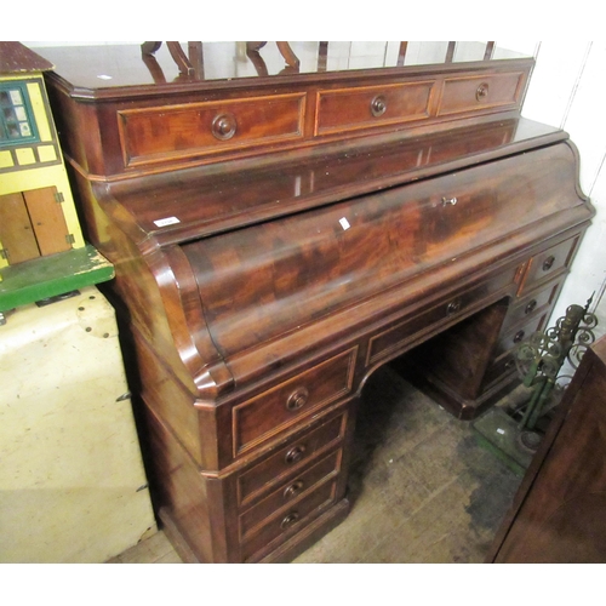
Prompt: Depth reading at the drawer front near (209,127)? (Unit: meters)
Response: roughly 1.80 m

